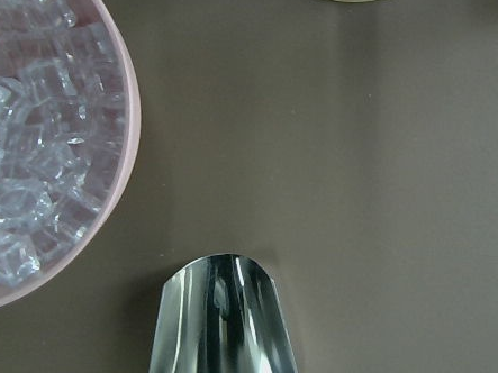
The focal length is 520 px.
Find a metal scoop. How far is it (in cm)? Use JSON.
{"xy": [222, 371], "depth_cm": 32.4}
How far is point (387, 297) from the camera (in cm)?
34.7
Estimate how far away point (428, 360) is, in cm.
34.8
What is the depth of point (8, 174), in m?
0.29
